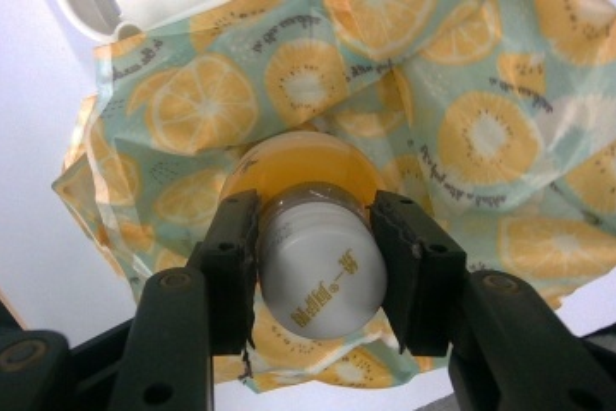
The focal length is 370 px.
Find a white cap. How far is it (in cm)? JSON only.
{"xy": [322, 274], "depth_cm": 8.9}
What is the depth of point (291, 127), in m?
0.187
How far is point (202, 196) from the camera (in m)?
0.238
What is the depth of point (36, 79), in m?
0.219
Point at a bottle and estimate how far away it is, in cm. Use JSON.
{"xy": [315, 180], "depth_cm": 12.7}
